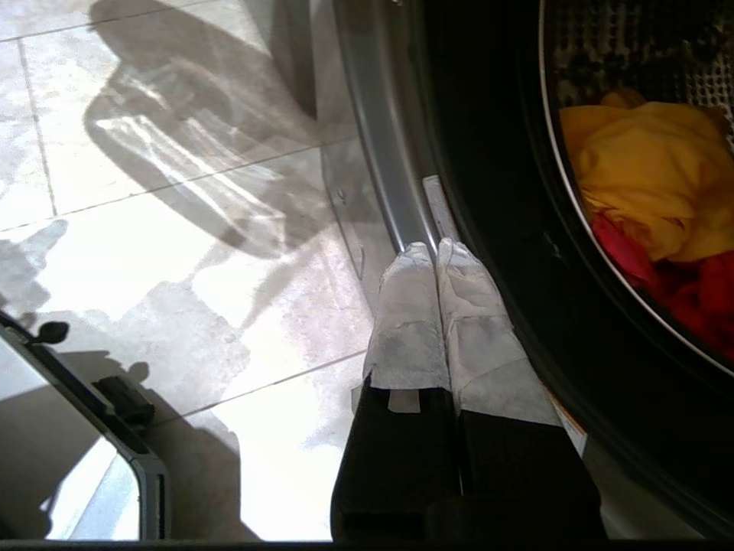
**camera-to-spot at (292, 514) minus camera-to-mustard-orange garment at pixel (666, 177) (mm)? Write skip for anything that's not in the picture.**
It's 281 millimetres farther away.

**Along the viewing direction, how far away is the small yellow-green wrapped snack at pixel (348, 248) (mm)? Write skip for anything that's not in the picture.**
skip

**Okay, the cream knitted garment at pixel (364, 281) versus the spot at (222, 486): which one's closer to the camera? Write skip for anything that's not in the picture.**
skip

